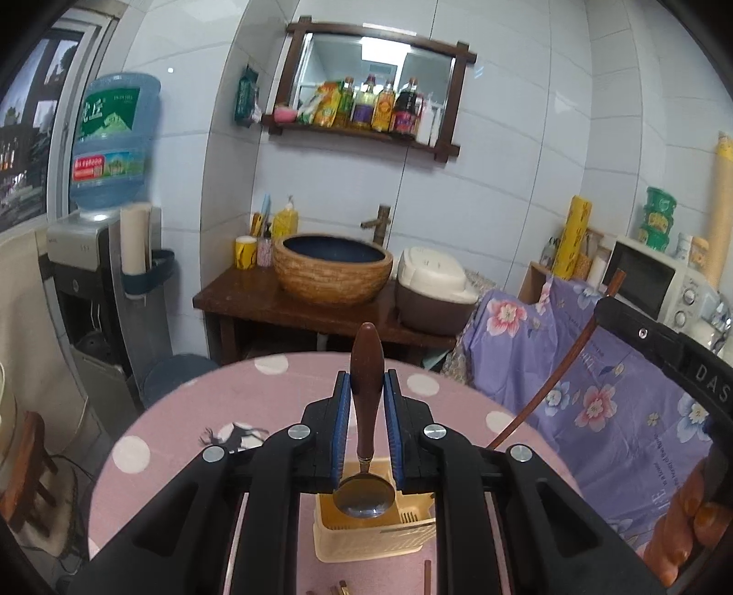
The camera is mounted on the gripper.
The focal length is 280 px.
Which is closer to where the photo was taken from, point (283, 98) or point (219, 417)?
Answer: point (219, 417)
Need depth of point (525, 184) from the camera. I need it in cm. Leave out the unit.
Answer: 101.6
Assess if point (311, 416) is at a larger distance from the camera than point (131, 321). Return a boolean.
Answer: false
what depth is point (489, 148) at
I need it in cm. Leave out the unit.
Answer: 95.6
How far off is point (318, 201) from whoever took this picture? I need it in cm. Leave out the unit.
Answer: 105.2
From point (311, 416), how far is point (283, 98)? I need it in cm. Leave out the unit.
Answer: 117.7
